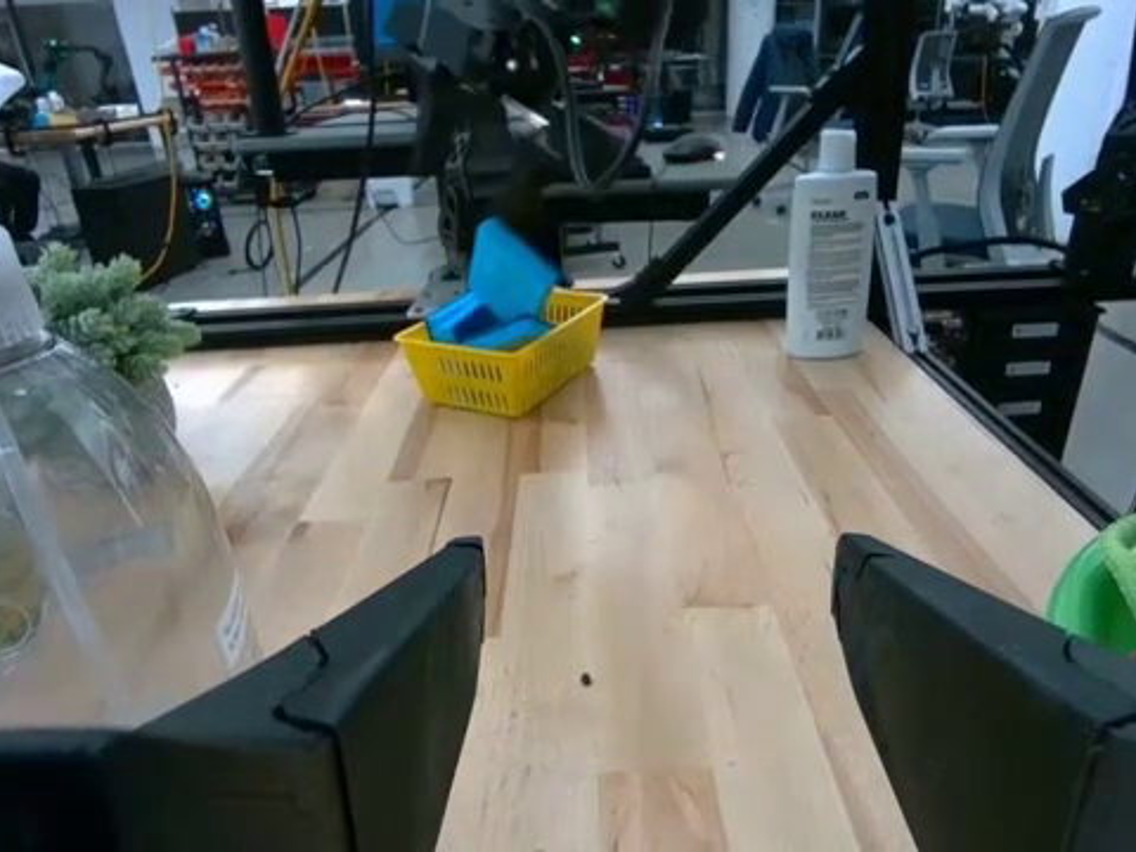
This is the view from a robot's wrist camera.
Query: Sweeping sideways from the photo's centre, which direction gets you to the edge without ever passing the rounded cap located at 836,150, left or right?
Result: left
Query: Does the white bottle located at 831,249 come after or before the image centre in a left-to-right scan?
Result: after
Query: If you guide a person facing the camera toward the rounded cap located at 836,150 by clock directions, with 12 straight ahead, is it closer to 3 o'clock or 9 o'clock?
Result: 9 o'clock
